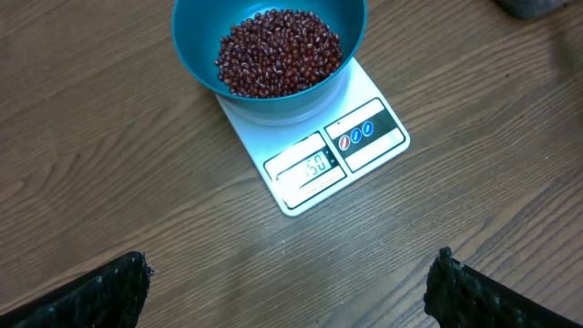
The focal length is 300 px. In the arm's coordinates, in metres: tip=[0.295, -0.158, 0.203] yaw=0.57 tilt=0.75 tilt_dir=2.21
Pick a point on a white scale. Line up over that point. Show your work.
White scale: at (314, 149)
Going straight down, the gripper lands at: (303, 259)
Error right in the image ≈ 0.012 m
Error up in the image ≈ 0.108 m
Image right, in the arm's axes = (cos(yaw), sin(yaw)) = (cos(0.57), sin(0.57)) = (0.842, 0.540)
Image up, in the arm's axes = (-sin(yaw), cos(yaw)) = (-0.540, 0.842)
Move = error right × image right + error up × image up = 0.012 × (0.842, 0.540) + 0.108 × (-0.540, 0.842) = (-0.048, 0.097) m
Target = tip + move = (0.295, -0.158) + (-0.048, 0.097) = (0.247, -0.061) m
Distance to move = √((-0.048)² + 0.097²) = 0.108 m
Already lined up (within 0.02 m)? 0.108 ≥ 0.02, so no
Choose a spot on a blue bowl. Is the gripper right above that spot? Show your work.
Blue bowl: at (203, 19)
Going straight down, the gripper lands at: (303, 259)
Error right in the image ≈ -0.097 m
Error up in the image ≈ 0.224 m
Image right, in the arm's axes = (cos(yaw), sin(yaw)) = (cos(0.57), sin(0.57)) = (0.842, 0.540)
Image up, in the arm's axes = (-sin(yaw), cos(yaw)) = (-0.540, 0.842)
Move = error right × image right + error up × image up = -0.097 × (0.842, 0.540) + 0.224 × (-0.540, 0.842) = (-0.203, 0.136) m
Target = tip + move = (0.295, -0.158) + (-0.203, 0.136) = (0.092, -0.022) m
Distance to move = √((-0.203)² + 0.136²) = 0.244 m
Lined up (within 0.02 m)? 0.244 ≥ 0.02, so no
